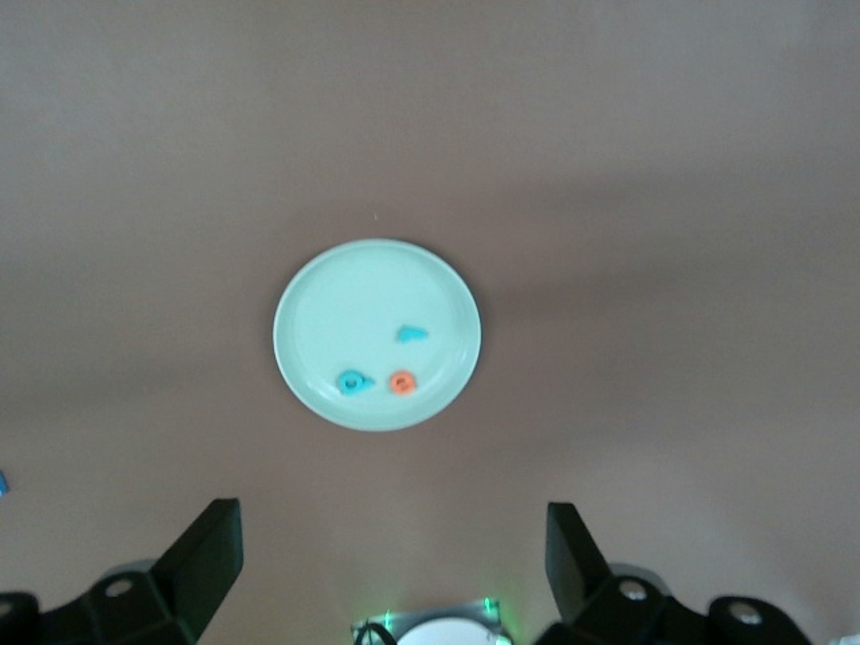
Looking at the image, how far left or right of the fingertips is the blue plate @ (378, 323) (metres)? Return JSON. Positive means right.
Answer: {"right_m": -0.040}
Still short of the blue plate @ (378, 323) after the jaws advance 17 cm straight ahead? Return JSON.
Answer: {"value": true}
